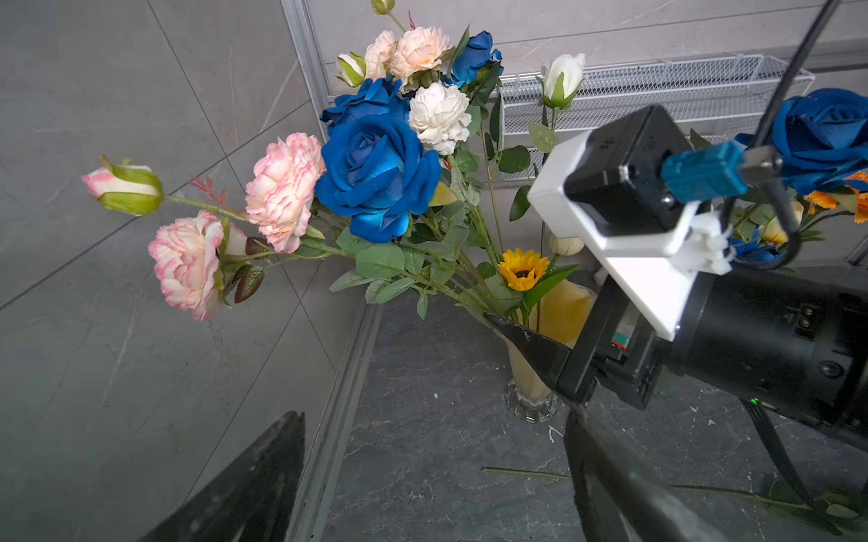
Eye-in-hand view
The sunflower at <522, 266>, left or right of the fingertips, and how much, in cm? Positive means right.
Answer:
12.4
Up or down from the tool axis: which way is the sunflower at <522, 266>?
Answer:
down
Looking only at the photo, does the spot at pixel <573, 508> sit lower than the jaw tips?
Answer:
yes
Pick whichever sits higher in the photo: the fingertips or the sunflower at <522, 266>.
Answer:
the sunflower at <522, 266>
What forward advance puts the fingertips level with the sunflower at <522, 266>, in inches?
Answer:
12.1
